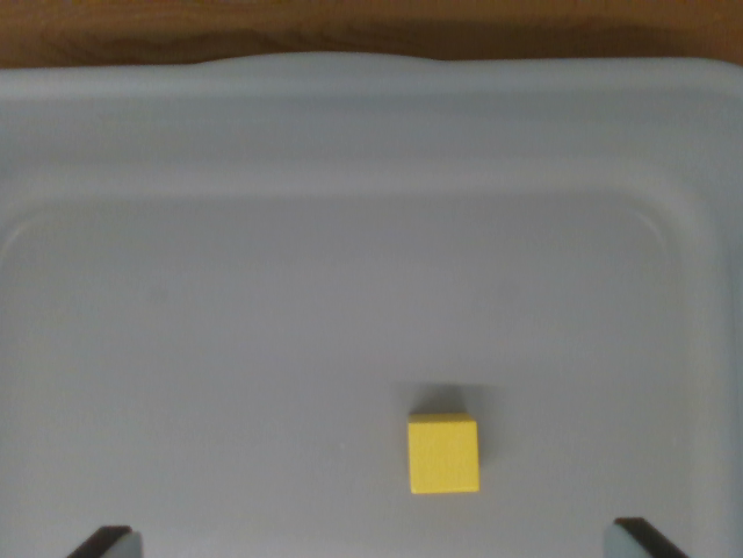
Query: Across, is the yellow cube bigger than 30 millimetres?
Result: Yes.
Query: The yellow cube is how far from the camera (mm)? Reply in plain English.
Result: Measured from the camera, the yellow cube is 443 millimetres away.
